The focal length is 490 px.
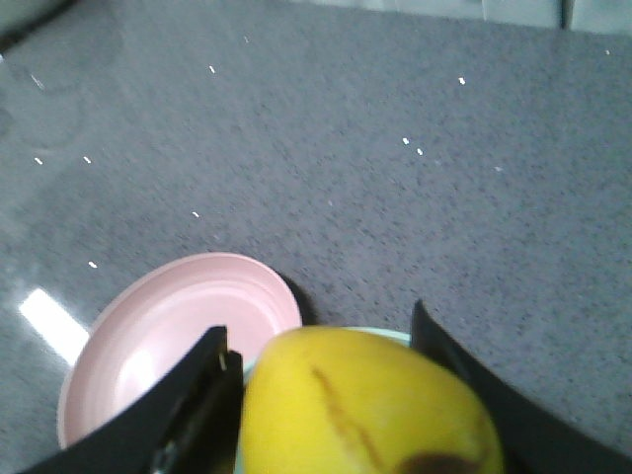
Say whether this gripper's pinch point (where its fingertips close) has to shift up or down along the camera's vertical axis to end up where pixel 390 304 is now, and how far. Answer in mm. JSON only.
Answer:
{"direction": "down", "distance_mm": 28}

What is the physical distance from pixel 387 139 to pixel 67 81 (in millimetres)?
547

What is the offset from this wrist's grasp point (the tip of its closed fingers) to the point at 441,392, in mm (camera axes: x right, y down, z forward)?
(16, -8, -45)

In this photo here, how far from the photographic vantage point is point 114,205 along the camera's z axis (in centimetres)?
54.2

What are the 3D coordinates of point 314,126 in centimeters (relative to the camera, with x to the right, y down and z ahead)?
(0.2, -10.5, 51.7)

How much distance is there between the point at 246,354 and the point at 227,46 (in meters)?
0.452

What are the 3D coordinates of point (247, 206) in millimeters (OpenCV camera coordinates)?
(-64, -18, 478)

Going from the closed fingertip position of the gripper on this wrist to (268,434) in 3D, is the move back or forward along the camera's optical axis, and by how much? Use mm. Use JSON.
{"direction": "back", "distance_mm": 44}

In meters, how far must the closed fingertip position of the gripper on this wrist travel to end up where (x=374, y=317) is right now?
0.257

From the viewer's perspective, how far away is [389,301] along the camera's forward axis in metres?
0.371

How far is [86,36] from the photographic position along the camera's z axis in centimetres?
83.7

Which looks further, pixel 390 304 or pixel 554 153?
pixel 554 153

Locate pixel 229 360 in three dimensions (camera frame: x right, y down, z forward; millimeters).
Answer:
(-18, 29, 104)

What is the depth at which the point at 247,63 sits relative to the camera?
624 mm

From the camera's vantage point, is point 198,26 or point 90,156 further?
point 198,26

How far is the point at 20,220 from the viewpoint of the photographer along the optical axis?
22.77 inches

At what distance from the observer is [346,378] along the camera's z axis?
0.237 feet

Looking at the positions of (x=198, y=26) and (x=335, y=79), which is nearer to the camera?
(x=335, y=79)

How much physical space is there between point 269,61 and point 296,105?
10.3cm

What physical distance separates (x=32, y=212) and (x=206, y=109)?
24.0cm

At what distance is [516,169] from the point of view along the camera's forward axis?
0.409 meters

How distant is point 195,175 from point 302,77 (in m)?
0.172

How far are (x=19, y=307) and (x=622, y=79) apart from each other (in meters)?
0.610

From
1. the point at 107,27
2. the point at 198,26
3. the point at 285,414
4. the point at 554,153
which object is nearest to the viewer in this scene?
the point at 285,414

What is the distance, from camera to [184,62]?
2.215 feet

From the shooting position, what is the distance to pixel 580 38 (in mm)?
477

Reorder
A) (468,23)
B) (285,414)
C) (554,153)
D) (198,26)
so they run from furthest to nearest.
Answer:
(198,26), (468,23), (554,153), (285,414)
